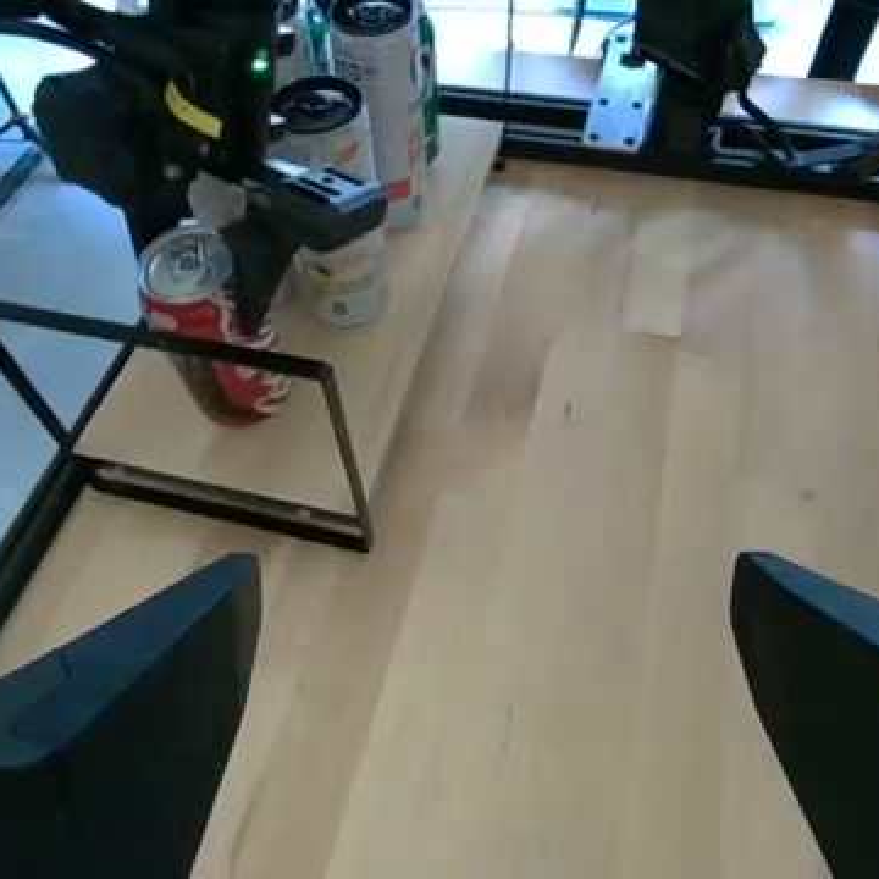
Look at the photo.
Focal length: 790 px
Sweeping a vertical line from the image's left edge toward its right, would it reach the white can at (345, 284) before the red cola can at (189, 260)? no
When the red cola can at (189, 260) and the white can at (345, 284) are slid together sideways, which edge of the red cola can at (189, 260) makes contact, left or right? right
